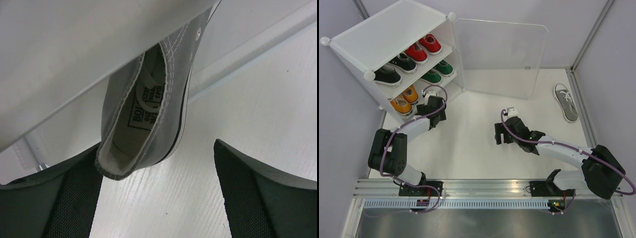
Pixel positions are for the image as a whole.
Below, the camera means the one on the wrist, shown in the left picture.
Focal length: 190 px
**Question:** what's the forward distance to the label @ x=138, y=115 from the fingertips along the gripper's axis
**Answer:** Around 26 mm.

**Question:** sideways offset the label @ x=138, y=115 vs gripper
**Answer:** Left by 17 mm.

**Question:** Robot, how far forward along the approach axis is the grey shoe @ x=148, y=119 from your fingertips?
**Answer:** Around 23 mm.

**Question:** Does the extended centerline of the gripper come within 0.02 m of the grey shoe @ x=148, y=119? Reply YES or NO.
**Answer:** YES.

